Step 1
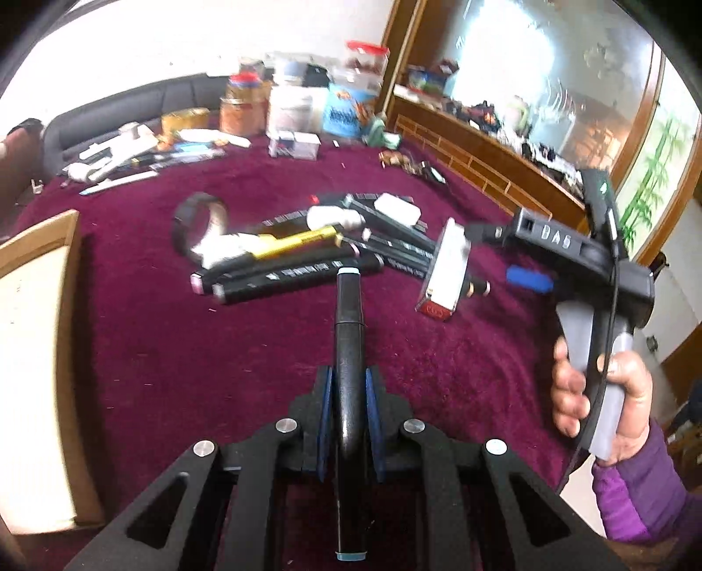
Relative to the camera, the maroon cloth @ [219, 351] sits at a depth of 6.9 inches.
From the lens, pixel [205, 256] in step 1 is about 7.9 inches away.
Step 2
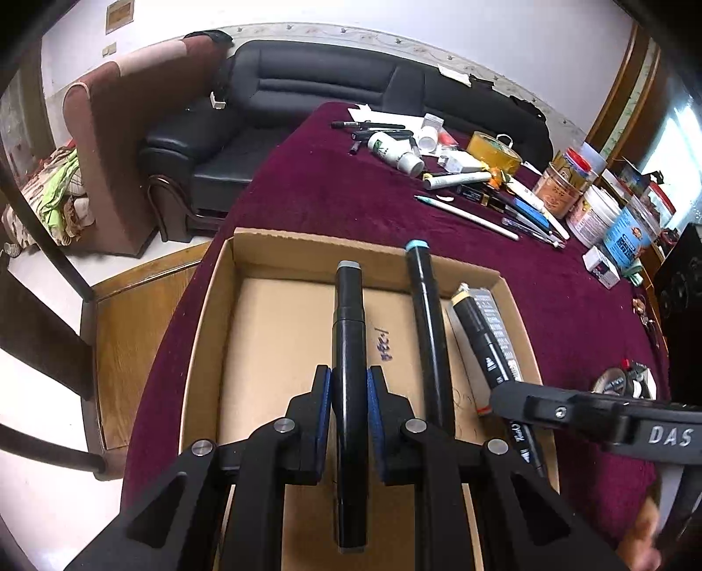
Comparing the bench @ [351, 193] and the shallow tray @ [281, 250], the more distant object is the bench.
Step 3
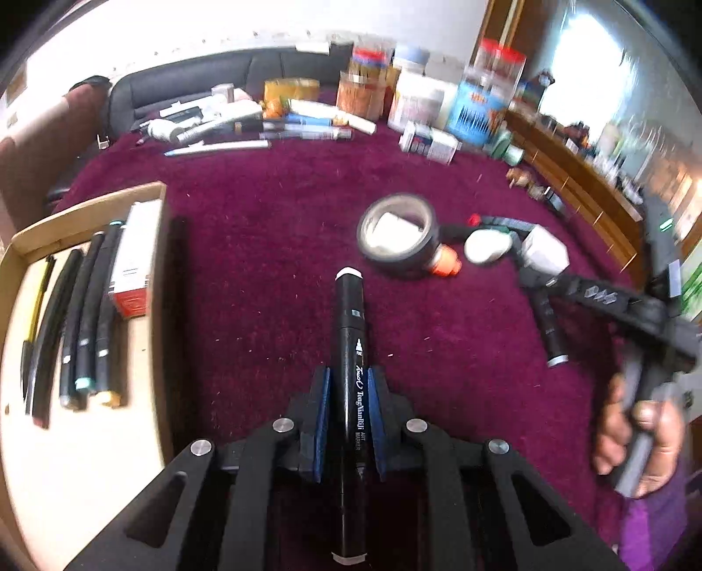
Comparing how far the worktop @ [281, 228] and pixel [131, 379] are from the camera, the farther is the worktop @ [281, 228].
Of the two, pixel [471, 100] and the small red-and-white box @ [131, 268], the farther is pixel [471, 100].
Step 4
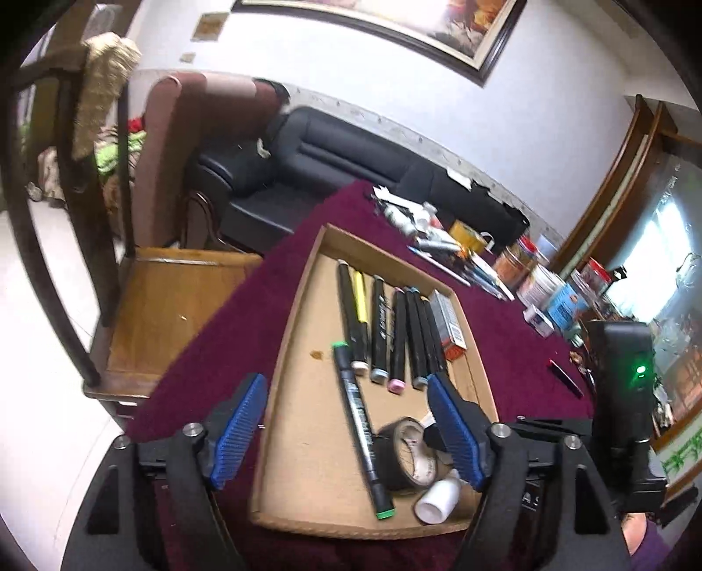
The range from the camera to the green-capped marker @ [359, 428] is 6.9 inches.
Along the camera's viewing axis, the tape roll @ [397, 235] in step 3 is 7.1 inches out.
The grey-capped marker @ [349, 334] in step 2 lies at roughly 4.7 inches from the camera.
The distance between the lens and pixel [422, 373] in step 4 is 9.6 inches.
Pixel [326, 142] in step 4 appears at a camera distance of 53.2 inches.
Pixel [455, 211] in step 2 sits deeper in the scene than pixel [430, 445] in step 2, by 8.5 inches.
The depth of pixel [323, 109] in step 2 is 16.1 inches.
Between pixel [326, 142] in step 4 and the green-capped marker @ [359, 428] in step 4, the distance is 61.1 inches.
